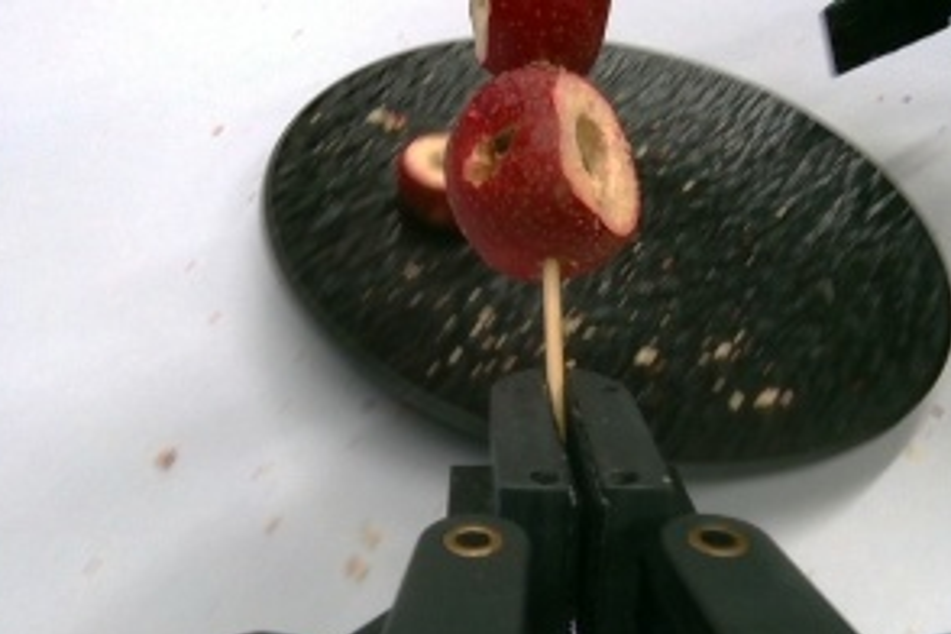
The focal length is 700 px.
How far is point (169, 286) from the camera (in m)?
0.204
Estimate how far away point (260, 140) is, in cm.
25.6
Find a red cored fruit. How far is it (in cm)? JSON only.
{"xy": [535, 160], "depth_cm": 8.4}
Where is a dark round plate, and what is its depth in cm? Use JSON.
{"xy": [765, 315], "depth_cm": 20.7}
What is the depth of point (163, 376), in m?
0.183
